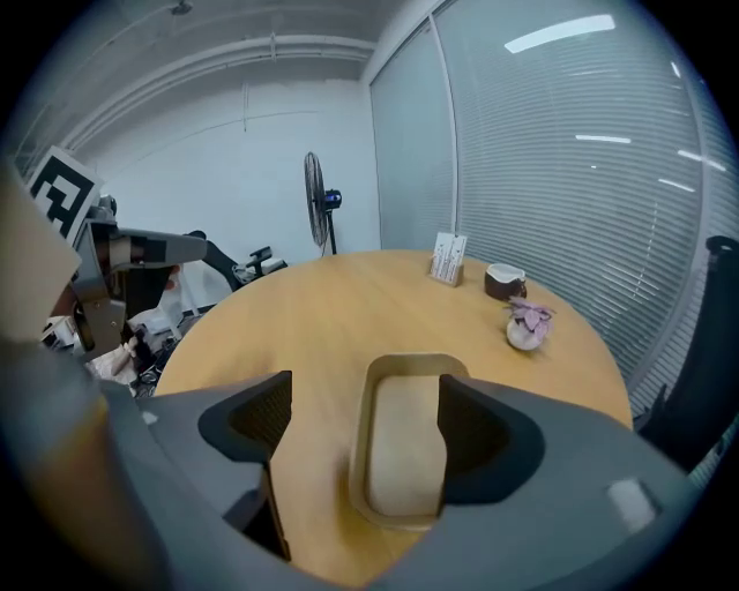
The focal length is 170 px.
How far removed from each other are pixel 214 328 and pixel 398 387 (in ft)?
1.305

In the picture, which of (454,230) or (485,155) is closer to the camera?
(485,155)

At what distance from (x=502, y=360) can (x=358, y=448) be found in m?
0.228

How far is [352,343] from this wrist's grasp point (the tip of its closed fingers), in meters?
0.170

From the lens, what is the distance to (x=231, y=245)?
1590 mm

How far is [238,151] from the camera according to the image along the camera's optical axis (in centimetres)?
121.5

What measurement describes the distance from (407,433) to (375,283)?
1.231 feet

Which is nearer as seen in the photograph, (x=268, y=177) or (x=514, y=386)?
(x=514, y=386)

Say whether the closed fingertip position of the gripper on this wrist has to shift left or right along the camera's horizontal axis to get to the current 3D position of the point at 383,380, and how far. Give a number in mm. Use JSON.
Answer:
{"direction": "right", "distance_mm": 25}

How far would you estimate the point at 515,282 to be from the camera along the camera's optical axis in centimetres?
31.4

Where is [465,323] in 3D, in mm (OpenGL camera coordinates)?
(179, -57, -296)

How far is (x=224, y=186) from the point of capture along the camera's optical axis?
1.321m

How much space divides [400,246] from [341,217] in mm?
714

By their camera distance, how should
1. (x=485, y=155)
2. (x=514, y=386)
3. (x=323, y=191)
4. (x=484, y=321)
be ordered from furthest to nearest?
(x=323, y=191) → (x=485, y=155) → (x=484, y=321) → (x=514, y=386)

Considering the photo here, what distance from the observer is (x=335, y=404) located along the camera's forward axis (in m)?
0.178

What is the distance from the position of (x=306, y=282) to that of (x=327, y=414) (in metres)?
0.413

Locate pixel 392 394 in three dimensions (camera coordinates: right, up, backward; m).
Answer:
(0.026, -0.116, -0.182)

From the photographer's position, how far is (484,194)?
2.241ft

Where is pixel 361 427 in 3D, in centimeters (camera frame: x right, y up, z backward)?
(-0.6, -12.1, -13.4)

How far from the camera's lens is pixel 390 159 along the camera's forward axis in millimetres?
1284

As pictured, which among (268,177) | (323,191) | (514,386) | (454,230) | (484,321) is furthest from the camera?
(268,177)

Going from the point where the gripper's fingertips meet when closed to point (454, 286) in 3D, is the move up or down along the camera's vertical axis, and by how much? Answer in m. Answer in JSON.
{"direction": "up", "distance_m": 0.069}

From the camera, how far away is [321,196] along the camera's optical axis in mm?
1207

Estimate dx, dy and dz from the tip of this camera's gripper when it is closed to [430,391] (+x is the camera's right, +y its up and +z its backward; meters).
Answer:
(0.077, -0.061, -0.073)

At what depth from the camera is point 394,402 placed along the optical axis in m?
0.173

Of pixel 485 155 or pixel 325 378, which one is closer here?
pixel 325 378

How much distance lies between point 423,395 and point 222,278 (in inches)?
88.88
